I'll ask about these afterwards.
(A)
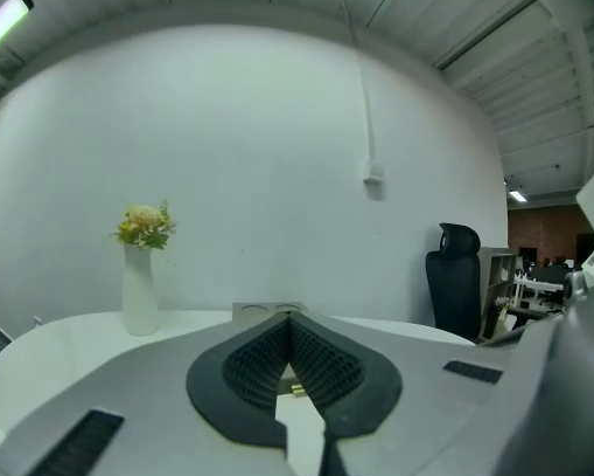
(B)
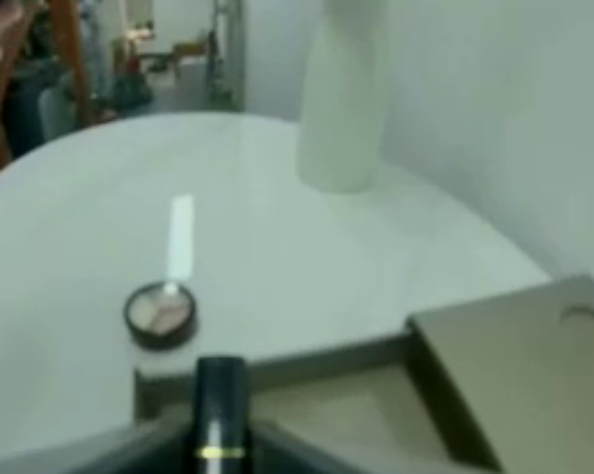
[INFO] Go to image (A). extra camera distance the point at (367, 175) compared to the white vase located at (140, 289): 14 inches
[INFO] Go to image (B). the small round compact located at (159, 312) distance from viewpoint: 8 inches
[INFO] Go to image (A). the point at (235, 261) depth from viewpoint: 24 inches
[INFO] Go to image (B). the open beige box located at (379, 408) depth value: 7 inches
